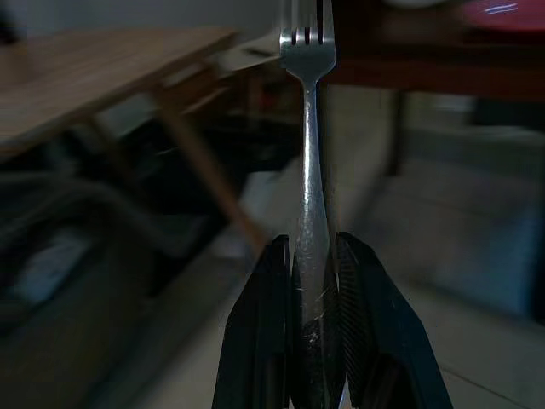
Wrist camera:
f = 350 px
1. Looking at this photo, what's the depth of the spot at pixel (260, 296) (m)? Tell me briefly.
Depth: 0.077 m.
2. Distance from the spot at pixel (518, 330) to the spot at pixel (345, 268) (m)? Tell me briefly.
Close to 0.915 m.
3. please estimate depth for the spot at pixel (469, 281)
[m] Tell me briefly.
Roughly 0.856 m from the viewpoint.
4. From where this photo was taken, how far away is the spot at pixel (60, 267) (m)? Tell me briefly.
About 0.642 m.
